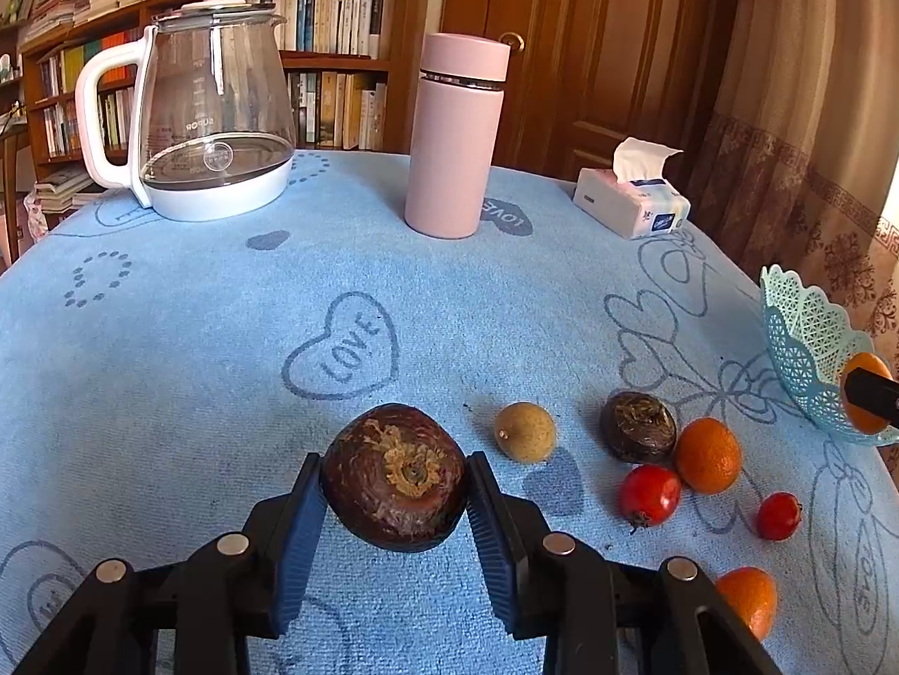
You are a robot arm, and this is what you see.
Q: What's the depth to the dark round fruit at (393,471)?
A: 10.7 cm
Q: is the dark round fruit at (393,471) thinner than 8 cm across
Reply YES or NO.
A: YES
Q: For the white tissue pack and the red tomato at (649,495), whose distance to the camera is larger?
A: the white tissue pack
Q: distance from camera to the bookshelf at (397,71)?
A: 87.1 cm
